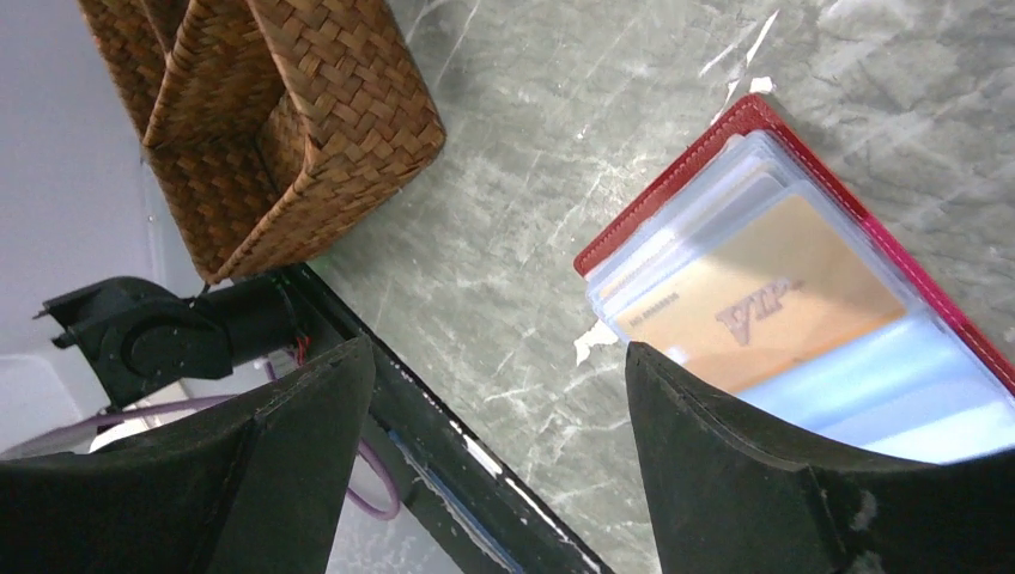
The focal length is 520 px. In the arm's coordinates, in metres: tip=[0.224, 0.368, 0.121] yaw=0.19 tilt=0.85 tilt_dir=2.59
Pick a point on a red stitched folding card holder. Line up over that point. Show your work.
Red stitched folding card holder: at (784, 280)
Where the gripper would land: (634, 280)
Error right in the picture ≈ 0.053 m
Error up in the picture ≈ 0.010 m
Picture right, in the arm's axes = (cos(yaw), sin(yaw)) = (cos(0.19), sin(0.19)) = (0.982, 0.189)
Picture up, in the arm's axes = (-sin(yaw), cos(yaw)) = (-0.189, 0.982)
Move = error right × picture right + error up × picture up = 0.053 × (0.982, 0.189) + 0.010 × (-0.189, 0.982) = (0.050, 0.020) m
Target = tip + move = (0.224, 0.368) + (0.050, 0.020) = (0.274, 0.388) m
Length of the move = √(0.050² + 0.020²) = 0.054 m
Lined up before moving (within 0.02 m)? 0.054 ≥ 0.02, so no
